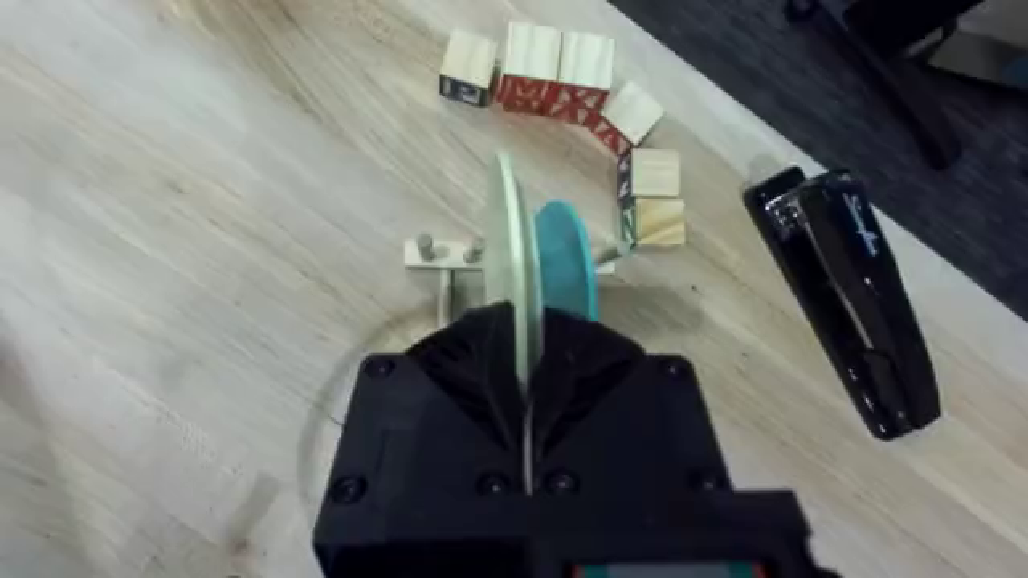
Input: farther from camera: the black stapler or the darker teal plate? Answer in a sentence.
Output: The black stapler, it's more distant.
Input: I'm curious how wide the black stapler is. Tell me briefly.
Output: 63 mm, roughly.
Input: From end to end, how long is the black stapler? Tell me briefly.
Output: Somewhere around 175 mm.
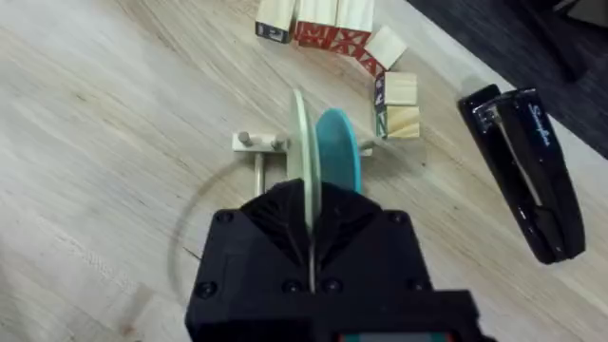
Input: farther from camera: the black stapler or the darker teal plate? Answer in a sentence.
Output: The black stapler, it's more distant.
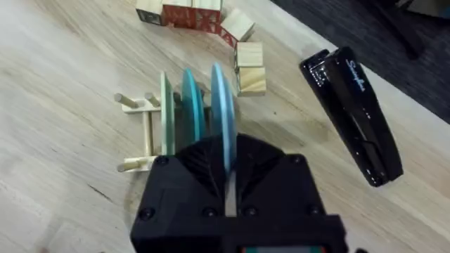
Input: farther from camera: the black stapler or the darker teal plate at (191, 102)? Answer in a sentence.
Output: The black stapler, it's more distant.
